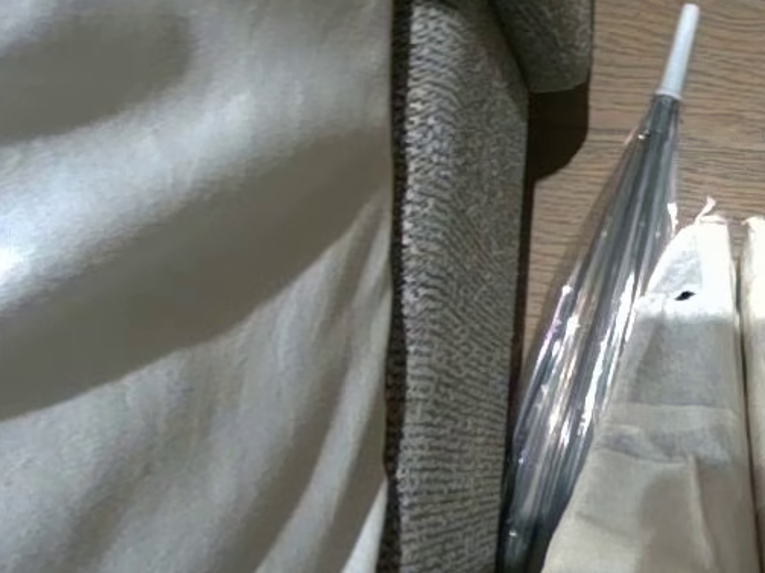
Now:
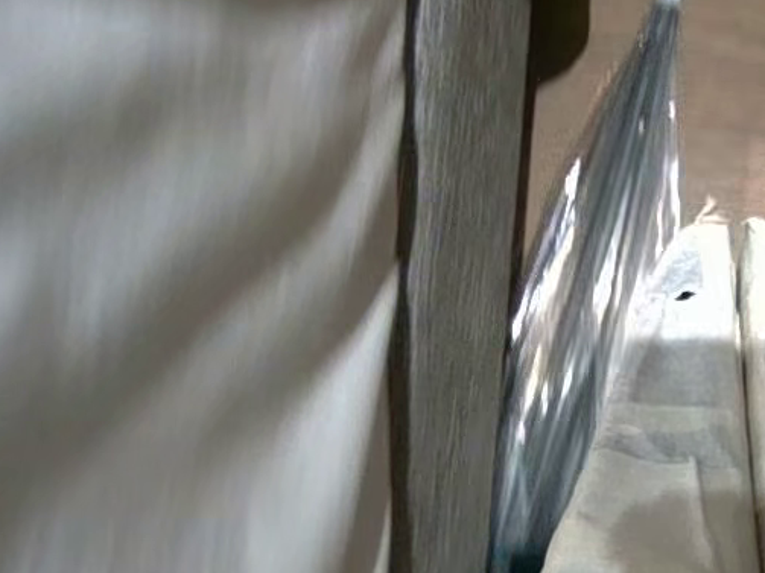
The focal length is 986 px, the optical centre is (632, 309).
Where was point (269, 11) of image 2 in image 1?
[242, 313]
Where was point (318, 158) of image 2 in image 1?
[297, 434]
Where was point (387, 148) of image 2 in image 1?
[372, 370]
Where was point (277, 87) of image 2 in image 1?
[251, 388]
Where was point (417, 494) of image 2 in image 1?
out of view
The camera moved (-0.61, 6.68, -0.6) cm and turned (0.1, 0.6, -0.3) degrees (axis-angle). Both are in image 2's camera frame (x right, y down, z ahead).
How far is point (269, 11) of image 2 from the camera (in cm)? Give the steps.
Same point in image 1: (242, 313)
Lens distortion: small
Corrected for the turn = (242, 313) rotated by (-0.1, -0.6, 0.3) degrees = (230, 313)
Parallax in y = 313 - 11 = 302 px
Pixels from centre = 313 - 309 = 4 px
Depth = (focal length · move down - pixels from centre · move ahead) / parallax = (986 · 6.68 - 4 · (-0.6)) / 302 = (6586.48 - (-2.4)) / 302 = 6588.88 / 302 = 21.8 cm
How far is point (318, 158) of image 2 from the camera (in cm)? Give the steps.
Same point in image 1: (297, 434)
Lens distortion: small
Corrected for the turn = (297, 434) rotated by (-0.1, -0.6, 0.3) degrees = (285, 434)
Parallax in y = 434 - 158 = 276 px
Pixels from centre = 434 - 309 = 125 px
Depth = (focal length · move down - pixels from centre · move ahead) / parallax = (986 · 6.68 - 125 · (-0.6)) / 276 = (6586.48 - (-75)) / 276 = 6661.48 / 276 = 24.1 cm
